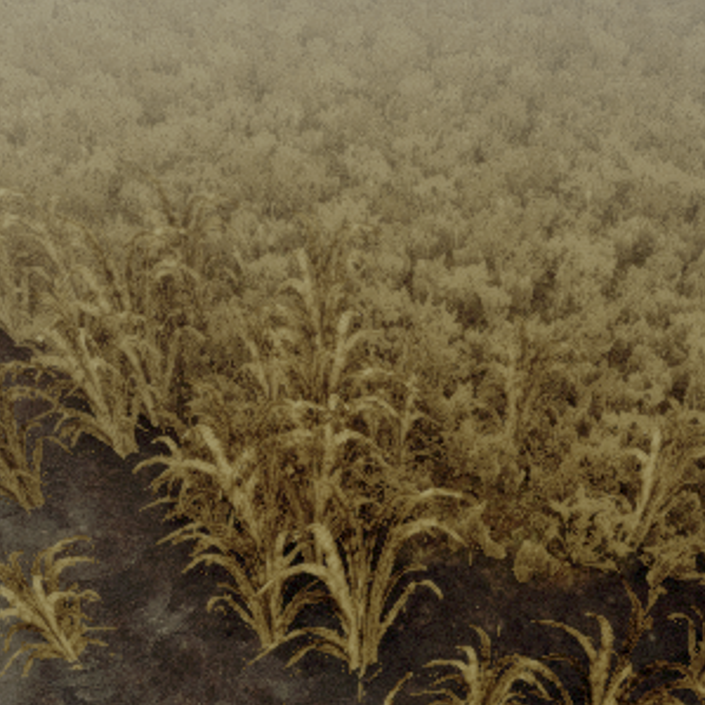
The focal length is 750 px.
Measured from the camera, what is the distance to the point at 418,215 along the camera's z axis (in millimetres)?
9658

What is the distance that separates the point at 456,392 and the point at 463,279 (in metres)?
1.77

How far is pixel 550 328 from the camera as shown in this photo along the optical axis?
7.36 metres

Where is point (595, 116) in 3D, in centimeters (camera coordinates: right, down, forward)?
(375, -356, 1135)

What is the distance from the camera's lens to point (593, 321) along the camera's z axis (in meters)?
7.01

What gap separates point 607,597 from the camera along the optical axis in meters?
5.35

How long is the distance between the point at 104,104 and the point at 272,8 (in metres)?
4.83

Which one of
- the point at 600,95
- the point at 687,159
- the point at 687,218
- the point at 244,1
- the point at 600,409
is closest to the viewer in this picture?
the point at 600,409

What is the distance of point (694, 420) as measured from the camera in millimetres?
6766

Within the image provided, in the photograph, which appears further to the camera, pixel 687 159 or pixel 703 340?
pixel 687 159

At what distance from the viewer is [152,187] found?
32.3 ft

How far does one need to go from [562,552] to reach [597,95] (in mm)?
9181

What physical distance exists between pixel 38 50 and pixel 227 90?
3.08 m

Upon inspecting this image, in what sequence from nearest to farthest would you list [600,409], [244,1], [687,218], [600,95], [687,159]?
1. [600,409]
2. [687,218]
3. [687,159]
4. [600,95]
5. [244,1]

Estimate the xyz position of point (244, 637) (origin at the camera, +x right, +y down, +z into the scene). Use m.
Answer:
(-0.71, 2.00, 5.30)

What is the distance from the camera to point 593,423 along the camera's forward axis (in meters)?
6.39

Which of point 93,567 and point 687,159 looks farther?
point 687,159

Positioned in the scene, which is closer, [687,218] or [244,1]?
[687,218]

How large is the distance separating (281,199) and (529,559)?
5460 mm

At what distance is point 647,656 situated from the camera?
497 centimetres

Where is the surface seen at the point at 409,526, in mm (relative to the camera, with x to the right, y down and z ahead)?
(332, 973, 4115)

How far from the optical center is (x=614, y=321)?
748cm

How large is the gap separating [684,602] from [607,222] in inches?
218
